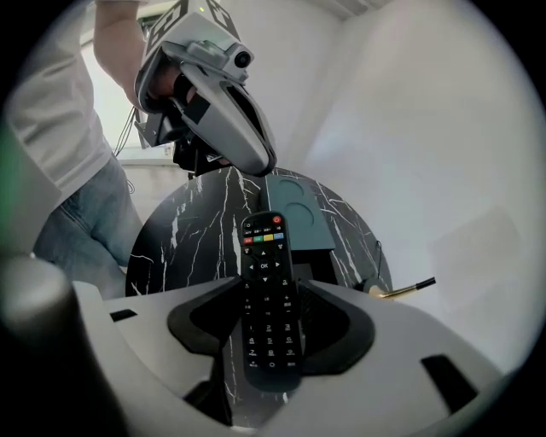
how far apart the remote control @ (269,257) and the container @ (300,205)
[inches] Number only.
10

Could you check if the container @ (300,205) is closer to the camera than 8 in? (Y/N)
N.

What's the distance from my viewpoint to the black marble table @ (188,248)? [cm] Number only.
25

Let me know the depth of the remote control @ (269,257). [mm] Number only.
102

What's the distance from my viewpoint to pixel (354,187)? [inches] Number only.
24

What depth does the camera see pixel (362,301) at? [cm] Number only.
5

